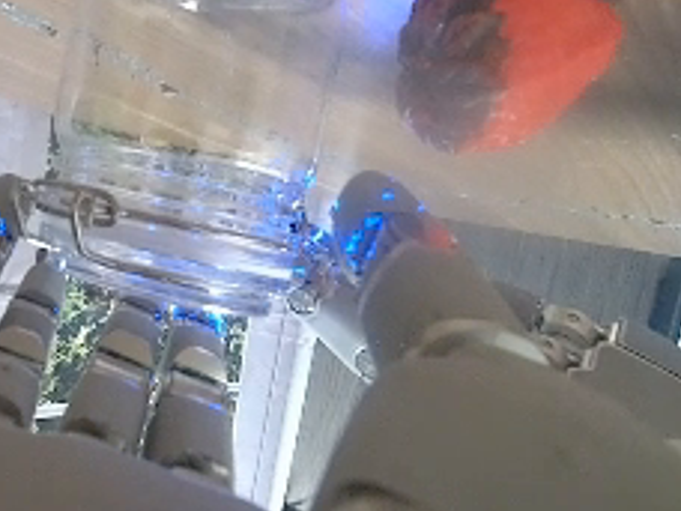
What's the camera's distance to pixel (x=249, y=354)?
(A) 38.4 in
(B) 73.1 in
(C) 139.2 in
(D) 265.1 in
(A) 38.4 in
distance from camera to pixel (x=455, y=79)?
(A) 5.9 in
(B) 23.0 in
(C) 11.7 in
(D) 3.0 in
(A) 5.9 in
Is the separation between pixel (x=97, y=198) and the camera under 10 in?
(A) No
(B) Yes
(B) Yes
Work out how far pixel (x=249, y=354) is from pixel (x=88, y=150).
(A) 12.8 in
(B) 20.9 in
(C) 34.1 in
(C) 34.1 in
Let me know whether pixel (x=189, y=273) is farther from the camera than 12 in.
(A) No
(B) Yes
(A) No
